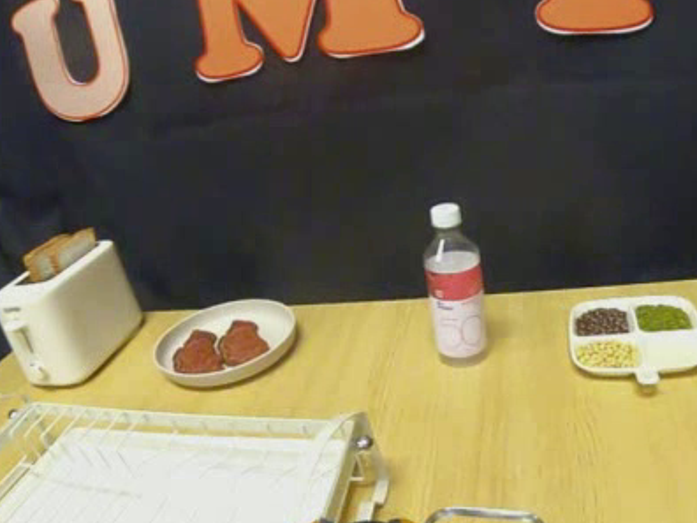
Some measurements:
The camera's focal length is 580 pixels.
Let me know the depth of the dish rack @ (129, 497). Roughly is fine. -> 46 centimeters
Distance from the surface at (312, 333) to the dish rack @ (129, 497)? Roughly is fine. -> 34 centimeters
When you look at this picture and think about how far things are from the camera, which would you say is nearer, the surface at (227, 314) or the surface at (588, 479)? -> the surface at (588, 479)
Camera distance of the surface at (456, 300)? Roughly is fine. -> 57 centimeters
